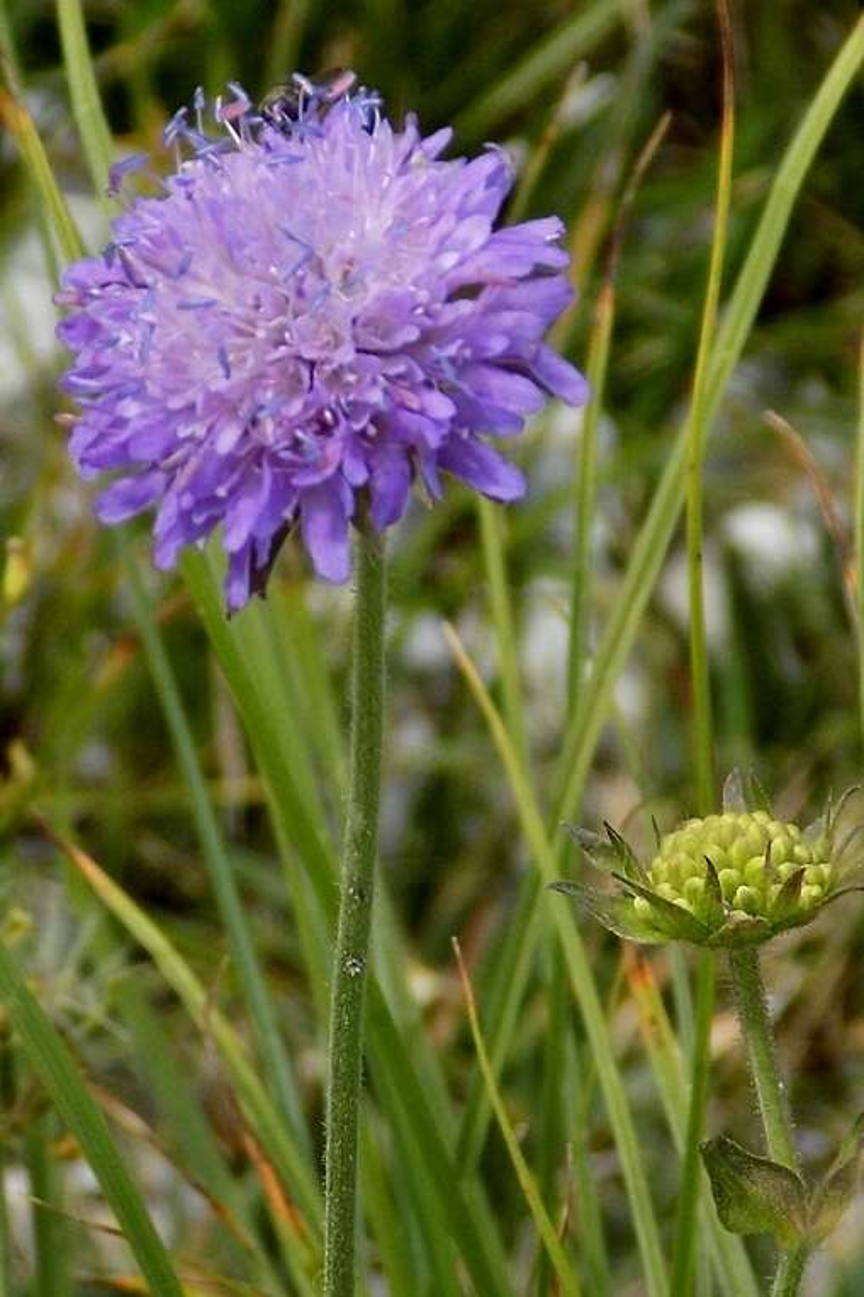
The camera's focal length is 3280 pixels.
<question>Find the depth of the green leaf at (756, 1194). Report lengths in metres. Use a full sentence.</question>
<answer>The green leaf at (756, 1194) has a depth from the camera of 0.198 m.</answer>
<question>Find the depth of the flower stem at (352, 920). Report lengths in metres. Use a full sentence.</question>
<answer>The flower stem at (352, 920) has a depth from the camera of 0.193 m.</answer>
<question>Find the depth of the pale lilac floret at (308, 333). Report lengths in metres. Use a full sentence.</question>
<answer>The pale lilac floret at (308, 333) has a depth from the camera of 0.191 m.</answer>
<question>Find the depth of the hairy stem at (763, 1056). Report lengths in metres. Use a full sentence.</question>
<answer>The hairy stem at (763, 1056) has a depth from the camera of 0.200 m.</answer>
